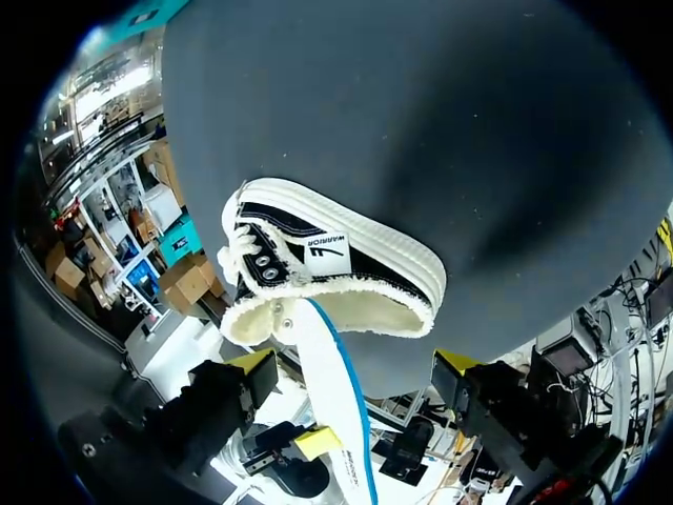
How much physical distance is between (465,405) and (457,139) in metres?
0.14

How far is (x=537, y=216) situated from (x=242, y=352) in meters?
3.10

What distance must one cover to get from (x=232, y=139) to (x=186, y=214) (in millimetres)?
1566

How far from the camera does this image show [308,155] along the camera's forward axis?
0.561 ft

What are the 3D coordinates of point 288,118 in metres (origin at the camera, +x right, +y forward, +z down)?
(-0.054, 0.153, -0.129)

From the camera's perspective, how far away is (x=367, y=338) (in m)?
0.34

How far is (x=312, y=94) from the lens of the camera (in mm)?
127

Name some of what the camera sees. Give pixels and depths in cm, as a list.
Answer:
- shoe (337,276): 15.7 cm
- insole (338,410): 14.1 cm

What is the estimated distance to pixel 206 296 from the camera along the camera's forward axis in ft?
6.13

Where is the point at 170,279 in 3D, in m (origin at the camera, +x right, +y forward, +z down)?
(-1.622, 1.497, 0.094)

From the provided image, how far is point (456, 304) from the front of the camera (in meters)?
0.19

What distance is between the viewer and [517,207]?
0.11 m

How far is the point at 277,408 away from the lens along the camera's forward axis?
7.723 ft

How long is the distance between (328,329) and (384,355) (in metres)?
0.24

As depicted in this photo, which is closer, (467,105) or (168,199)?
(467,105)

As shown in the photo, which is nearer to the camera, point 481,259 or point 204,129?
point 481,259

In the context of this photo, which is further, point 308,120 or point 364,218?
point 364,218

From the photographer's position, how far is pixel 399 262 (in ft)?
0.54
